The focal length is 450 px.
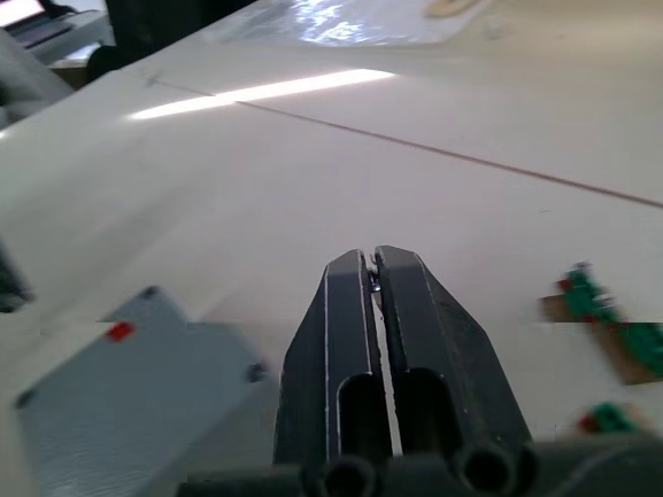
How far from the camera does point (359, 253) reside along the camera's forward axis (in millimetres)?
96

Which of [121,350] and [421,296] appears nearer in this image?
[421,296]

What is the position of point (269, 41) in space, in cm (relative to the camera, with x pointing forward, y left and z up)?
(56.7, 7.9, 26.3)

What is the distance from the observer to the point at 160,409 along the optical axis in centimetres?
13.1

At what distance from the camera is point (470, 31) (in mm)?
449

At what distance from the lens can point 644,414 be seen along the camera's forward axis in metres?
0.155

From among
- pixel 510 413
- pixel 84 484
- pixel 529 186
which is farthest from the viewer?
pixel 529 186

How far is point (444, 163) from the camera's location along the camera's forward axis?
11.66 inches

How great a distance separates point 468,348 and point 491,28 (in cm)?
46.6

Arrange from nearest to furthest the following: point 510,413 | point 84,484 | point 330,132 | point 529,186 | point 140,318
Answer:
1. point 510,413
2. point 84,484
3. point 140,318
4. point 529,186
5. point 330,132

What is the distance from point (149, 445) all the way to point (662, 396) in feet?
0.566

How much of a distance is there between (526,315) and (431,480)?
163mm

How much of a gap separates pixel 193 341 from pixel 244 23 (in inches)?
25.46

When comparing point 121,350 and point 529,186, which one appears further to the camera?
point 529,186

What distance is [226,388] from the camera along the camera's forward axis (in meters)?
0.132

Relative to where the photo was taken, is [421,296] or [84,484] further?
[84,484]

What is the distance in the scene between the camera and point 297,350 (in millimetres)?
72

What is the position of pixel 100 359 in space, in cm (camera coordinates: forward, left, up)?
(15.1, 7.8, -3.8)

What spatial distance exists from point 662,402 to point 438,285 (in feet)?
0.443

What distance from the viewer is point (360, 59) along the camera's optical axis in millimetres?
461

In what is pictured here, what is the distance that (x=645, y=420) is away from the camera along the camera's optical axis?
154 mm

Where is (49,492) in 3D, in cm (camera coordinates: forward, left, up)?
(12.0, 7.5, -6.5)

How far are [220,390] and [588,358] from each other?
142 mm
